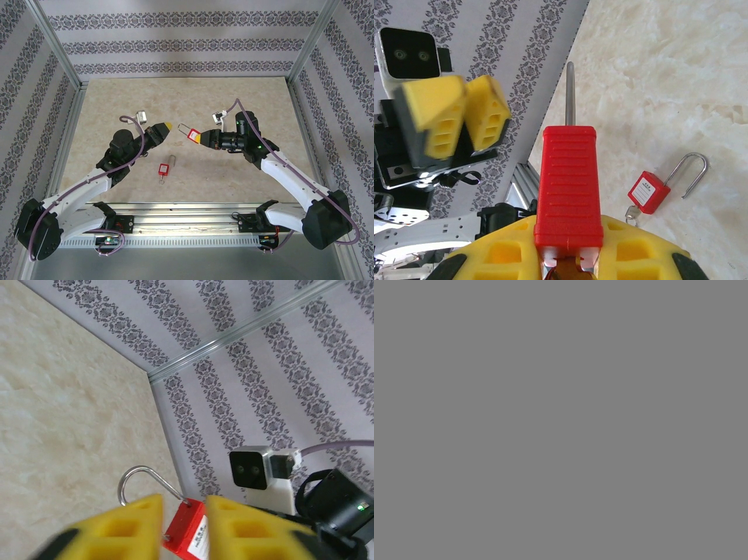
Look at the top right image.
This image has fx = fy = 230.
Q1. Compute the depth of the red padlock seen at x=568, y=175 in camera coordinates. A rough figure will do.
A1. 8 cm

Q2. the camera and the key seen at x=631, y=213 less than 60 cm apart?
A2. yes

Q3. The spot at pixel x=425, y=111 and the spot at pixel x=693, y=218: which is further from the camera?
A3. the spot at pixel x=693, y=218

Q4. Distance of the spot at pixel x=624, y=258 from the lens? A rough figure will do.
A4. 7 cm

Q5. Seen from the camera, which is farther off, the spot at pixel x=716, y=223 or the spot at pixel x=422, y=98?
A5. the spot at pixel x=716, y=223

